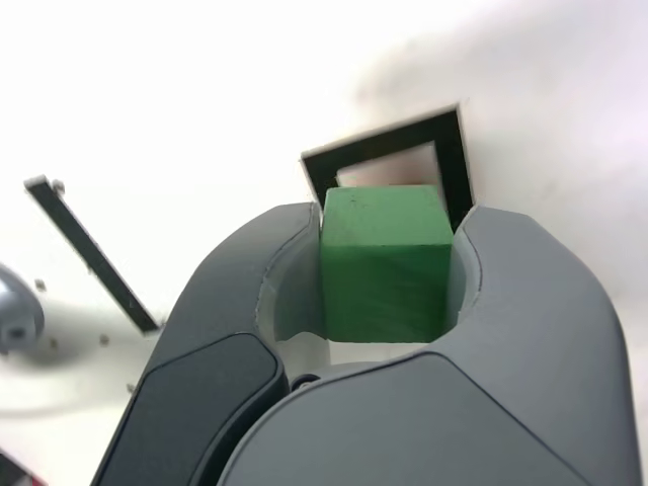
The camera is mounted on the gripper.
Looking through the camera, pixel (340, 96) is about 22.7 cm away.
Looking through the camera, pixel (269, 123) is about 23.8 cm away.
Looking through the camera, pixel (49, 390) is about 39.7 cm away.
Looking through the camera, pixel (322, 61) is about 21.8 cm away.
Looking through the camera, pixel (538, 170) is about 24.3 cm away.
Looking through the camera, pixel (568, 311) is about 6.8 cm away.
